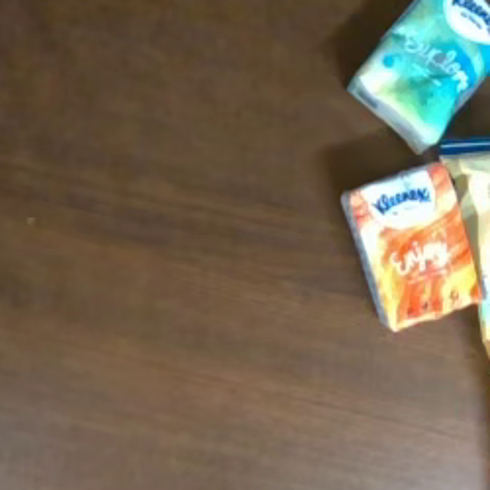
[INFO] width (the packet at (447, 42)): 5.1 centimeters
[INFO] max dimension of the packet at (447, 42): 7.5 centimeters
